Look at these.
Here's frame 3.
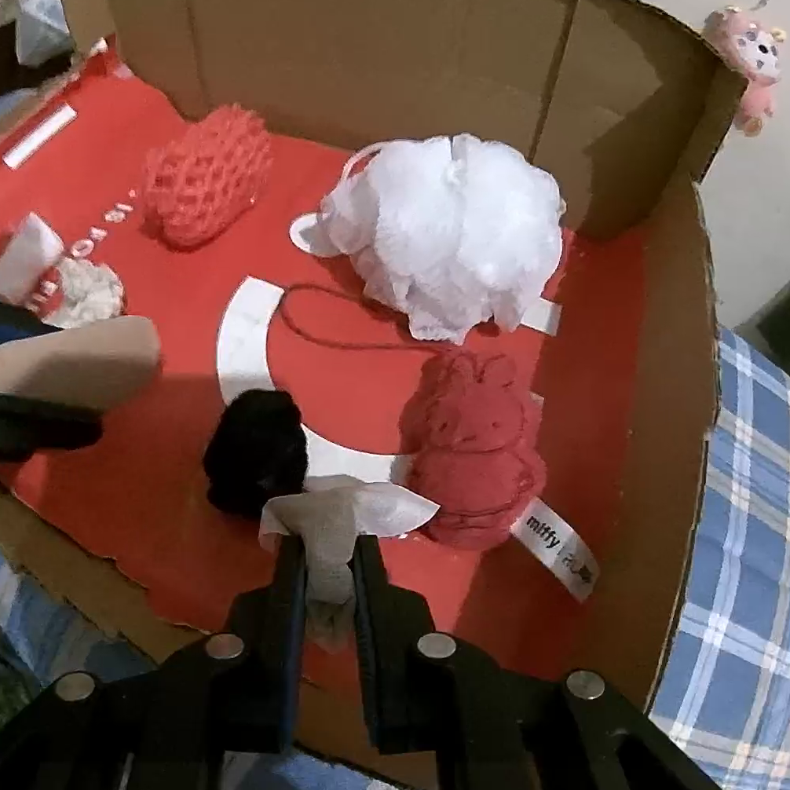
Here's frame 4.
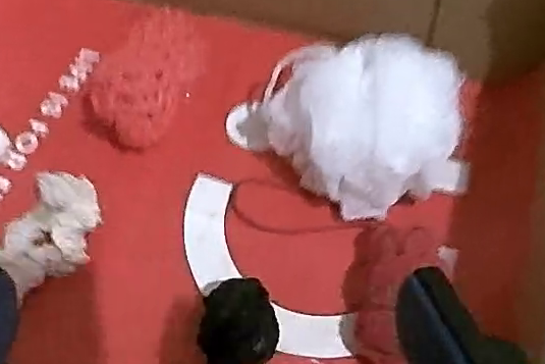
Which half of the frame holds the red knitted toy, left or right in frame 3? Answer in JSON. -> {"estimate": "left"}
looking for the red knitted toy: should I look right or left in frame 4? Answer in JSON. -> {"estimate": "left"}
